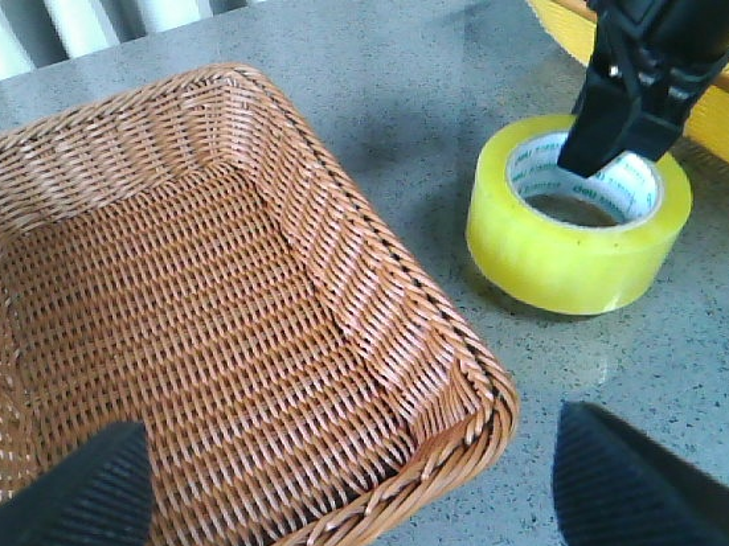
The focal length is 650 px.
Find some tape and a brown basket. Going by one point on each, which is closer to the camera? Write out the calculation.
Tape: pixel (551, 263), depth ≈ 33.6 cm
Brown basket: pixel (166, 261), depth ≈ 40.5 cm
Compare the depths: 33.6 < 40.5
Closer to the camera: tape
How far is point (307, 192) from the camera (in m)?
0.38
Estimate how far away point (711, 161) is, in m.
0.44
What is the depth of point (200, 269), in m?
0.40
